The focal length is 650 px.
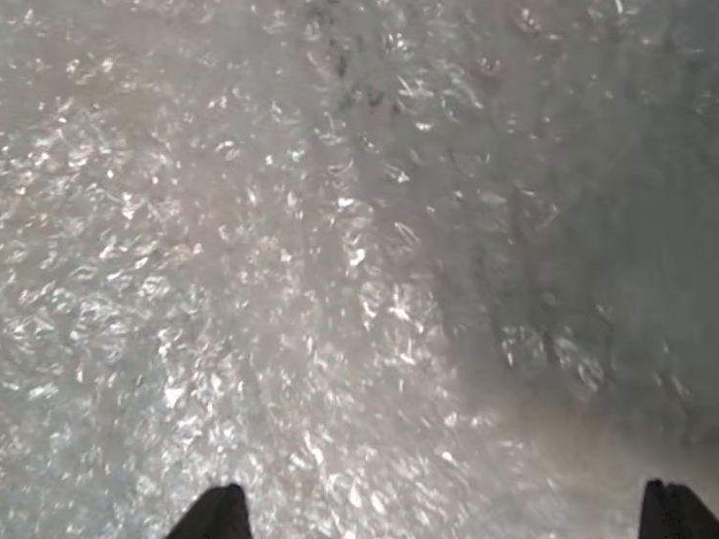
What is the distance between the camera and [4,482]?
0.207 m

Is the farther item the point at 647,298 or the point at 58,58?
the point at 58,58

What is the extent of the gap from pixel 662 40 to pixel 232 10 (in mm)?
95

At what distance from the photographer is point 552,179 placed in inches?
4.95

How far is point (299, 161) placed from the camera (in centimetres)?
14.8

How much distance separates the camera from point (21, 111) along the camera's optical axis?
0.595 feet

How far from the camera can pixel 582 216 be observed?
12.5 cm

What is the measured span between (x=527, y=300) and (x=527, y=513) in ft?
0.137

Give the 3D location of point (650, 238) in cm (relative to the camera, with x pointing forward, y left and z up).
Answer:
(12.1, -5.6, 0.6)

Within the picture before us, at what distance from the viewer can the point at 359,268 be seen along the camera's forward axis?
5.78 inches

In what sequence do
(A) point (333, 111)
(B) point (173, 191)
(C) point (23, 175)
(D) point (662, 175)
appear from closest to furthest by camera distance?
(D) point (662, 175)
(A) point (333, 111)
(B) point (173, 191)
(C) point (23, 175)

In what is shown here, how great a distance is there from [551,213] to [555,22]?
35 millimetres

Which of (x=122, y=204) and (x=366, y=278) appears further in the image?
(x=122, y=204)

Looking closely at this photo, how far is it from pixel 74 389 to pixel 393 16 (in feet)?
0.417

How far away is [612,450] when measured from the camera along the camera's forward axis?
132 mm

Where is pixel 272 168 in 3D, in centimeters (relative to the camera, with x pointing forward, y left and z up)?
(15.1, 1.9, 2.2)

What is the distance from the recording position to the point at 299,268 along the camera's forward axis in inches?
6.04

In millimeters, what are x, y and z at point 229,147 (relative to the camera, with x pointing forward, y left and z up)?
(155, 30, 28)

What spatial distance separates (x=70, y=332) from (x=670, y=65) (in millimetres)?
161

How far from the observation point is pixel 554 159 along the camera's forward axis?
125 mm

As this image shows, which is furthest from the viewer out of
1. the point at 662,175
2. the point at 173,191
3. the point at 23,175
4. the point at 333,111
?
the point at 23,175

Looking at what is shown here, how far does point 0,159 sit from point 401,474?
0.134 m

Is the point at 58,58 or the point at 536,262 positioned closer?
the point at 536,262
